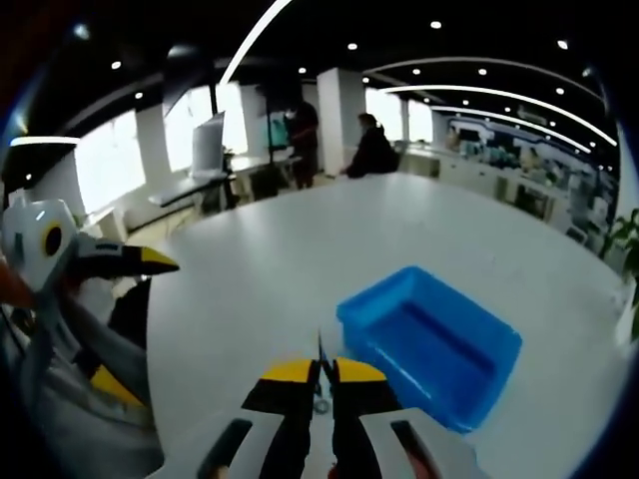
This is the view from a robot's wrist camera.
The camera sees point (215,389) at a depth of 0.167 m.
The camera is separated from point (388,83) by 3.292 m.
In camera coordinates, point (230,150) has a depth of 2.693 m.
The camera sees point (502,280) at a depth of 0.268 m.
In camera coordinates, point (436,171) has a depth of 3.027 m.
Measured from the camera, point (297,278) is 0.325 m away.
